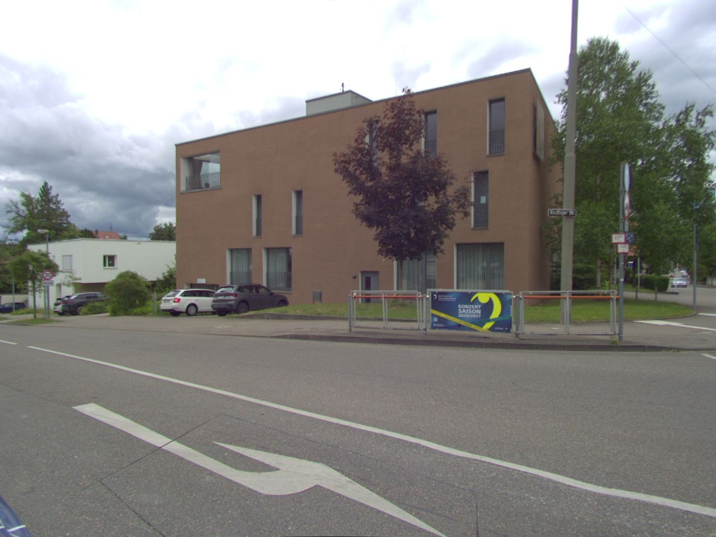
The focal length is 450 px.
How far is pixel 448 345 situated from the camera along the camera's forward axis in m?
10.0

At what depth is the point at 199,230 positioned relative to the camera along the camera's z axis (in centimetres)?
2964

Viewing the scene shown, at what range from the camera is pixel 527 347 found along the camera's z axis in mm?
9565

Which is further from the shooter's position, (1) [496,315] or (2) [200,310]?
(2) [200,310]

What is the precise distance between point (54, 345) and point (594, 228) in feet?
67.4

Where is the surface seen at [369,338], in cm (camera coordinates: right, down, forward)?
(28, 166, 1096)

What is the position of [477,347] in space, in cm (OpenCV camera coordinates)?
(258, 166, 984)

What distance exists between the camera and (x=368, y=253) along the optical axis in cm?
2343

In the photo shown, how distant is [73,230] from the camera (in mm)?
71907

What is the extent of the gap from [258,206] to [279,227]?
258 centimetres

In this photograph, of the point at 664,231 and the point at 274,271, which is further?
the point at 274,271

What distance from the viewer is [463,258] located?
21.7 m

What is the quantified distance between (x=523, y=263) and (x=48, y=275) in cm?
2636

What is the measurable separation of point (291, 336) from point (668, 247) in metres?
15.6

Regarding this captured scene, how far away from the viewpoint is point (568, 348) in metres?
9.35

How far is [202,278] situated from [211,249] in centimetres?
203

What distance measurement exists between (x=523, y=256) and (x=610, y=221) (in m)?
4.89

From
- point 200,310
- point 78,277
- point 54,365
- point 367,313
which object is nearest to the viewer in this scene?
point 54,365

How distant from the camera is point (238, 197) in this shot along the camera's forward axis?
27.9 m

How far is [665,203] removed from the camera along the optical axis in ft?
60.8

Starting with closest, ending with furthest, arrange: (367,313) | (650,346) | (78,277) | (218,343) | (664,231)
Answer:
(650,346) < (218,343) < (367,313) < (664,231) < (78,277)

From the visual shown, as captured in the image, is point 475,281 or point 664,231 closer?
point 664,231

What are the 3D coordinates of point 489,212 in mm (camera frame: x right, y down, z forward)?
(5858, -2450, 20342)
